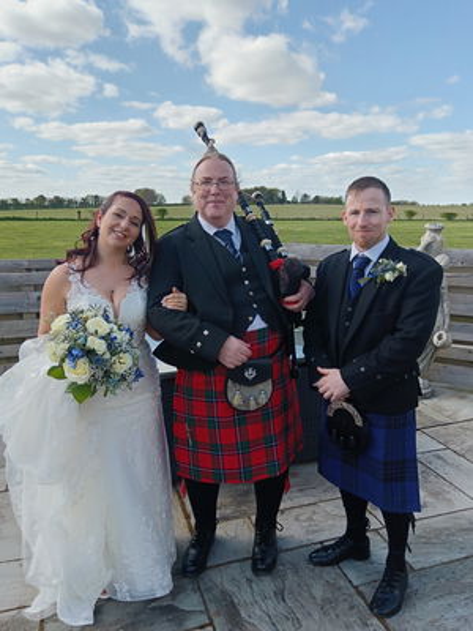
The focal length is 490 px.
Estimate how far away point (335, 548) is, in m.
2.228
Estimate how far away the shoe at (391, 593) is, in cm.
207.6
